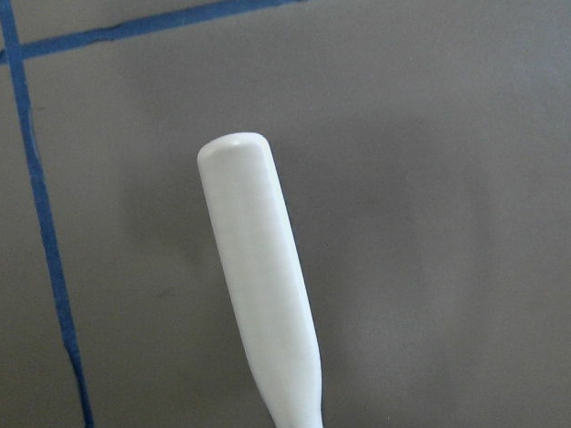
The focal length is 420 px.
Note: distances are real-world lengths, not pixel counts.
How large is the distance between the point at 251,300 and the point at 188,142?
0.119 meters

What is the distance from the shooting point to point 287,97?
0.280 metres

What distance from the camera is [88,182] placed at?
0.289 metres

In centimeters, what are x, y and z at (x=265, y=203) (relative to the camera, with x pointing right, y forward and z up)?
(-1.1, 23.6, 0.6)

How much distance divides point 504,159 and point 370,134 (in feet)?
0.291

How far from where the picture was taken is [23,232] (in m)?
0.292

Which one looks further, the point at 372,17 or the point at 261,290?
the point at 372,17

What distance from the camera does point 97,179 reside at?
288mm

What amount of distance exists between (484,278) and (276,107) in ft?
0.587

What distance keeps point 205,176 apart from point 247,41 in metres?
0.103

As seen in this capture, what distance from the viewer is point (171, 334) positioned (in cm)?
29.0

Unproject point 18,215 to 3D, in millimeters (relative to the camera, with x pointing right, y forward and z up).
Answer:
(-185, 292, -1)

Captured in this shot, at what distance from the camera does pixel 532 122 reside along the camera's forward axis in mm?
274

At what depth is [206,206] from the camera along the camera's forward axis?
0.937 ft

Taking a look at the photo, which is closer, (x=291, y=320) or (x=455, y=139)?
(x=291, y=320)

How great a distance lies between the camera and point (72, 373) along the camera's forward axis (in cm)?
29.4

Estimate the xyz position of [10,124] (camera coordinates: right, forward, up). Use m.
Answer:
(-0.189, 0.289, 0.062)

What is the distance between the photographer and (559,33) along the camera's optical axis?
27.1 centimetres

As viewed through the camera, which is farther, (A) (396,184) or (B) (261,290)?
(A) (396,184)

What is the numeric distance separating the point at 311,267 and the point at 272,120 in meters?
0.102

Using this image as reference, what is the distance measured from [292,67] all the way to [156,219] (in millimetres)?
137
